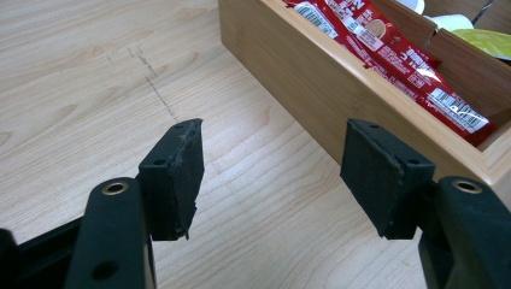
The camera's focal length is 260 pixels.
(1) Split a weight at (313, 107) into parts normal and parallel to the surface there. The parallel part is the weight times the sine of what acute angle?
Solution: 89°
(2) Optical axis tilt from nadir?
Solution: 32°
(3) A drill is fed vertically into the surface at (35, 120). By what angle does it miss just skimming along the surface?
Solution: 90°
